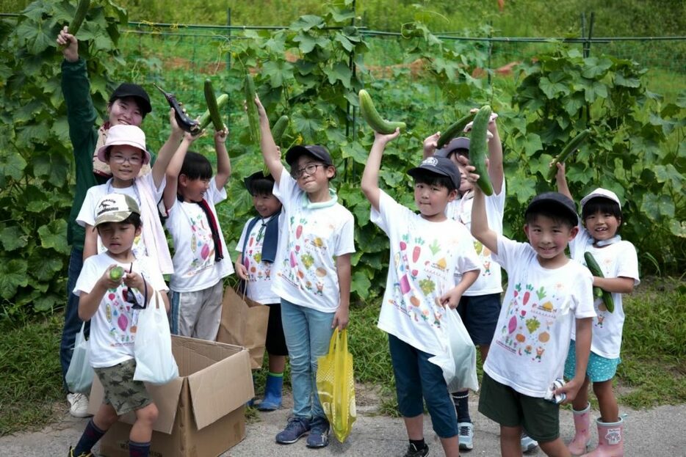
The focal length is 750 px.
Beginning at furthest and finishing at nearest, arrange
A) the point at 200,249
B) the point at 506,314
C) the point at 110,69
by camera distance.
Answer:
the point at 110,69, the point at 200,249, the point at 506,314

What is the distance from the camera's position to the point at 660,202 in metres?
7.45

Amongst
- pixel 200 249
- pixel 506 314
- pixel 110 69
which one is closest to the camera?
pixel 506 314

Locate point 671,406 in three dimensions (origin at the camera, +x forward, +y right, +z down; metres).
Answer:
(5.38, 2.35, 1.28)

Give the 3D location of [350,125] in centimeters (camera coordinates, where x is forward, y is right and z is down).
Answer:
(688, 7, -94)

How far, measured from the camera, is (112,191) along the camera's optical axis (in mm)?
4410

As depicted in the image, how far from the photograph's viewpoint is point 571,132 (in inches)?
290

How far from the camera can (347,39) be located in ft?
21.1

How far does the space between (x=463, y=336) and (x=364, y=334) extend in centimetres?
212

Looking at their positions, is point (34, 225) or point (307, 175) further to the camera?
point (34, 225)

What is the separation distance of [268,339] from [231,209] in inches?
81.4

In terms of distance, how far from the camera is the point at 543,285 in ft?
12.5

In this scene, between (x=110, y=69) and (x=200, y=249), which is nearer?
(x=200, y=249)

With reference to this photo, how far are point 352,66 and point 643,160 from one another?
315 cm

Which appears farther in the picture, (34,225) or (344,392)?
(34,225)

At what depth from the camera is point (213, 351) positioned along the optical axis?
4719 millimetres

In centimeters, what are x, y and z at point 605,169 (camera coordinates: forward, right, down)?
(743, 260, -58)

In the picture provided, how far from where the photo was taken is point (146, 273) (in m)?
4.09

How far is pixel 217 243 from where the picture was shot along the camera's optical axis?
16.4 ft

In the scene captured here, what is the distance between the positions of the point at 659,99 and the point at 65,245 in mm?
5839

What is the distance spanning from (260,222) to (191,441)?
1.62 metres

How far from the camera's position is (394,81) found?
30.5 ft

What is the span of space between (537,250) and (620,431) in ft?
4.96
